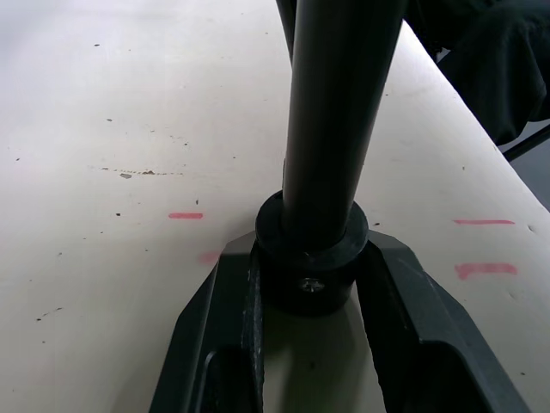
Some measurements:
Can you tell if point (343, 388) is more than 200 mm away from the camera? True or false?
false

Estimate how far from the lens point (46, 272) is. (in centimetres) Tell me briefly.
Point (46, 272) appears at a camera distance of 9.9 cm.

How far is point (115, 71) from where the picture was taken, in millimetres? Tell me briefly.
The distance between the lens and point (115, 71) is 180 mm.

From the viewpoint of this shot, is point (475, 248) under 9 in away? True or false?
true

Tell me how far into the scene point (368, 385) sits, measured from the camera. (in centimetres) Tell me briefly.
From the lens, point (368, 385) is about 8.1 cm away.

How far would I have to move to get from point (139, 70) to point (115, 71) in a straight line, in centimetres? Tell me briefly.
The actual distance between point (139, 70) and point (115, 71) is close to 1.2 cm.

